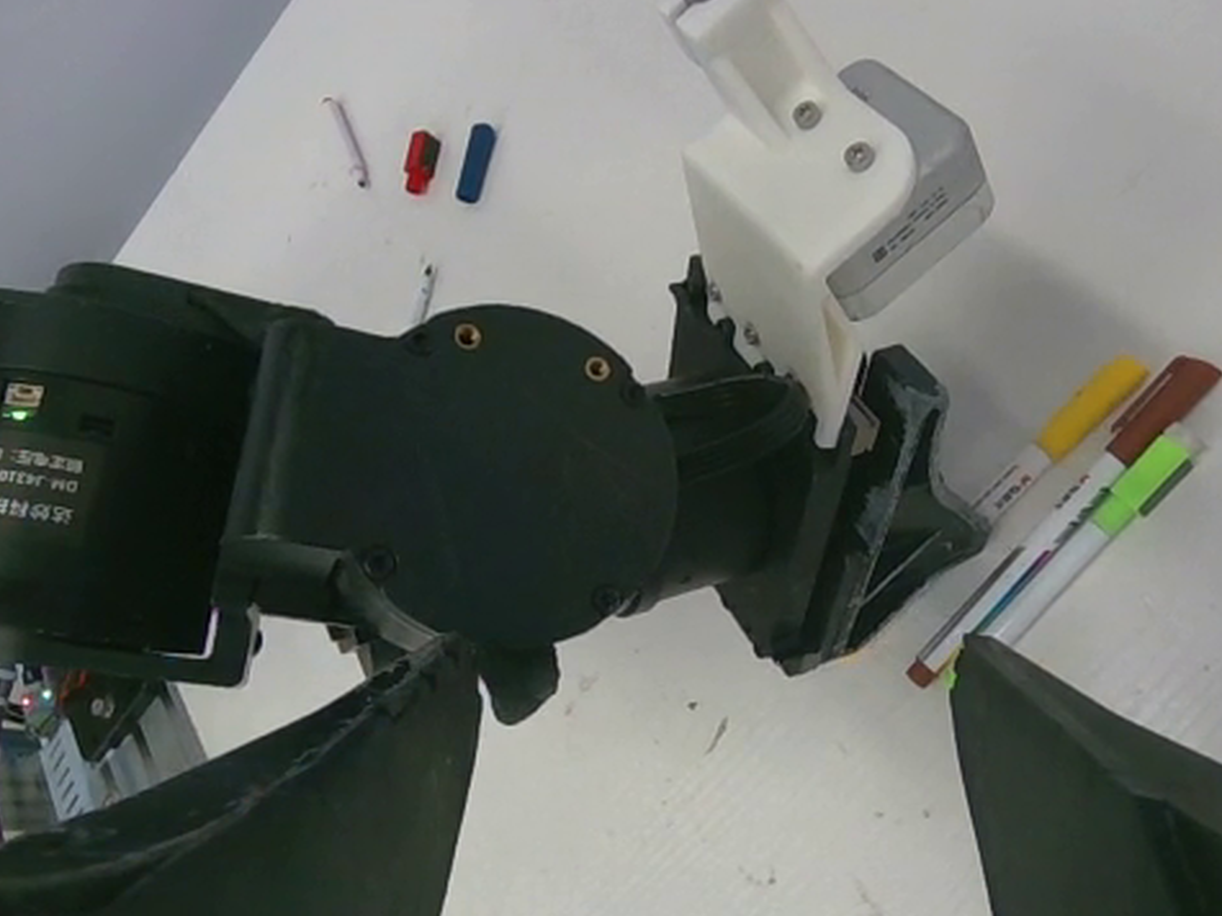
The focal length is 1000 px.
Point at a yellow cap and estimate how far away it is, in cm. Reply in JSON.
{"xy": [1125, 374], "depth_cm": 33.2}
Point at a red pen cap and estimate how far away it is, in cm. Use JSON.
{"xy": [1189, 376], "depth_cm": 32.0}
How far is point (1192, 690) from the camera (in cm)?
30.6
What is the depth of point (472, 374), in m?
0.161
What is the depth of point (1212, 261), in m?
0.334
